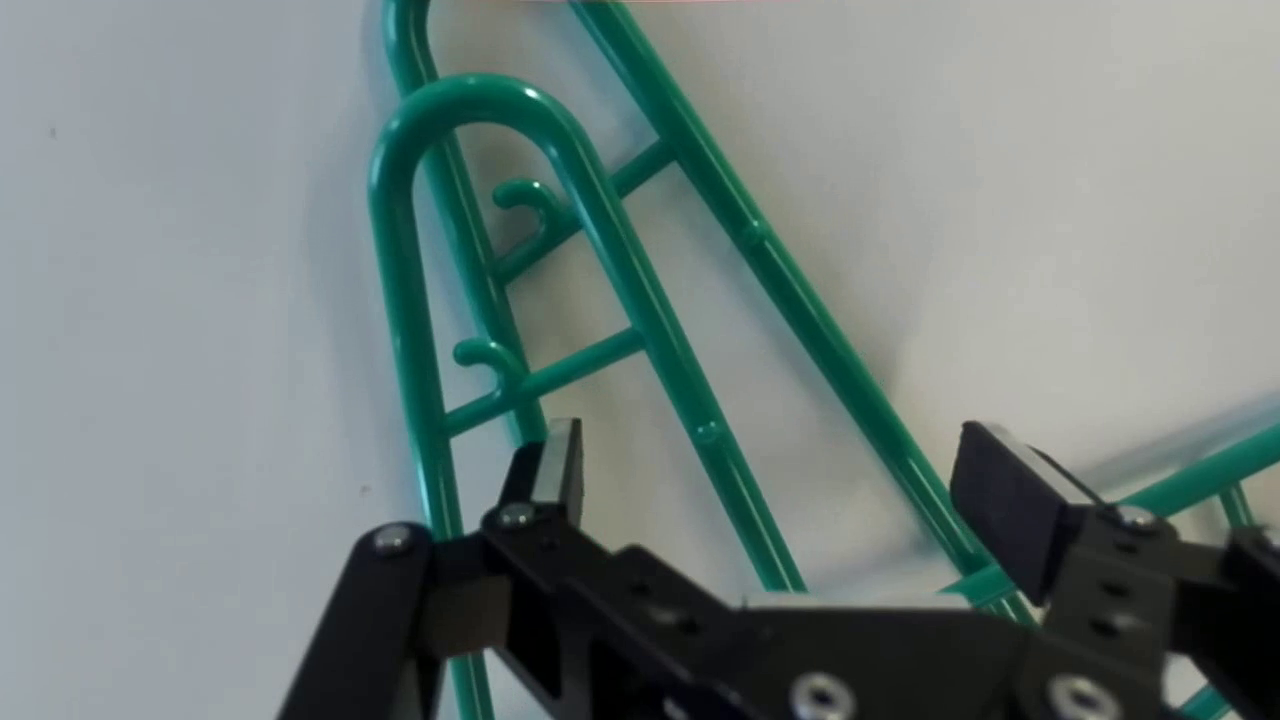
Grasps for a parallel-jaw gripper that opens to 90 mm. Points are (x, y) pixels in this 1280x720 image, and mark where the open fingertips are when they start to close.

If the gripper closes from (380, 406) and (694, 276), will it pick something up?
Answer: Yes

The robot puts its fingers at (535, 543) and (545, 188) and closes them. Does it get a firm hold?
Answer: No

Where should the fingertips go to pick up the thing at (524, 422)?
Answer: [[381, 454], [710, 300]]

